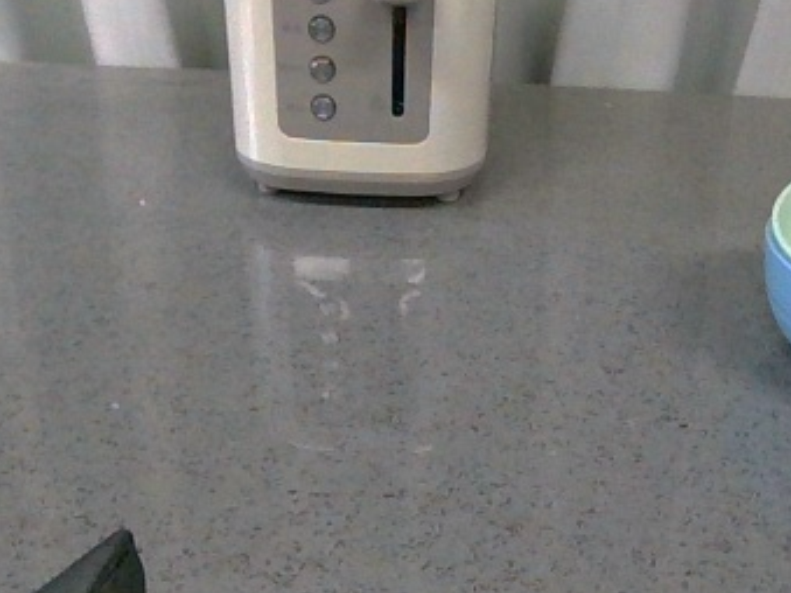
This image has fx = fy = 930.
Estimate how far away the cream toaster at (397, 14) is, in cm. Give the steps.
Actual span ≈ 14.0 cm
Endpoints: (227, 5), (493, 20)
Span in the image = sqrt((493 - 227)^2 + (20 - 5)^2) = 266 px
Depth = focal length * actual span / span in the image = 930 * 14.0 / 266 = 48.9 cm
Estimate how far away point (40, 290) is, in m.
0.454
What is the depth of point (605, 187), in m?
0.602
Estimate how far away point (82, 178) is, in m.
0.583
